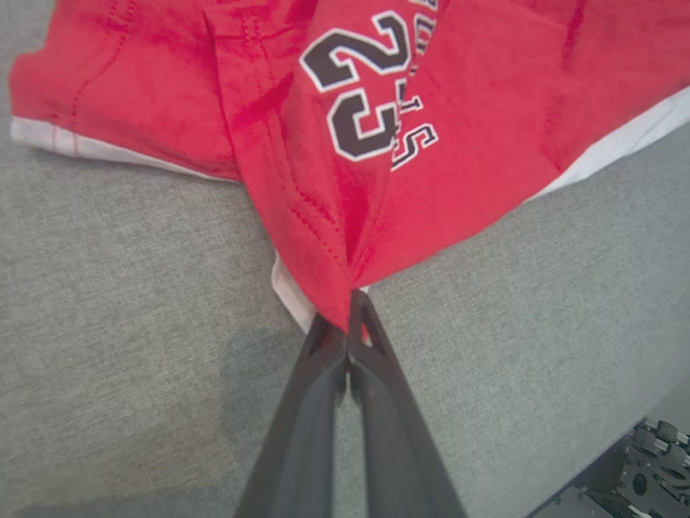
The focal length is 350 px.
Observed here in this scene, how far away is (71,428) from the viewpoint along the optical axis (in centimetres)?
10.4

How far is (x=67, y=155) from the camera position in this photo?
117 millimetres

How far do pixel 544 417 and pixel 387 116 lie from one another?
146 millimetres

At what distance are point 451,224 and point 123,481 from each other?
0.14 metres

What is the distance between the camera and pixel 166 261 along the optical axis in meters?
0.12

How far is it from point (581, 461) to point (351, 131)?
178mm

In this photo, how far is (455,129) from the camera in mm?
140

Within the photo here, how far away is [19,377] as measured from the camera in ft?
0.34

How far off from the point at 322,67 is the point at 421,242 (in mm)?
67

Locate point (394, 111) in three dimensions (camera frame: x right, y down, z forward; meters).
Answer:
(0.014, -0.042, 0.101)

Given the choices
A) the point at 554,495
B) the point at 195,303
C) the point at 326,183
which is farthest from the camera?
the point at 554,495

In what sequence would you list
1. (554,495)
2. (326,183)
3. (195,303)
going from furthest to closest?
(554,495)
(195,303)
(326,183)

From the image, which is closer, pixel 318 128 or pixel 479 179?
pixel 318 128

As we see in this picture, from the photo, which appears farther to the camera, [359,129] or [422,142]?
[422,142]

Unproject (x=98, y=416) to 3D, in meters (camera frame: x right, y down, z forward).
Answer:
(-0.074, 0.047, 0.106)

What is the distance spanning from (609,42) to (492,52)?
0.06 metres

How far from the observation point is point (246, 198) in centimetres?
13.0

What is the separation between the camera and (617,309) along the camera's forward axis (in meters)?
0.18

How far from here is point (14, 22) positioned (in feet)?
0.40

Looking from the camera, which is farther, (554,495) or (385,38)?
(554,495)

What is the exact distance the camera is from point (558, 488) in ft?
0.50

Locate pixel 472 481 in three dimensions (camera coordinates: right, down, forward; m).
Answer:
(0.051, 0.089, 0.140)

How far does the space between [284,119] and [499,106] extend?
9.4 cm
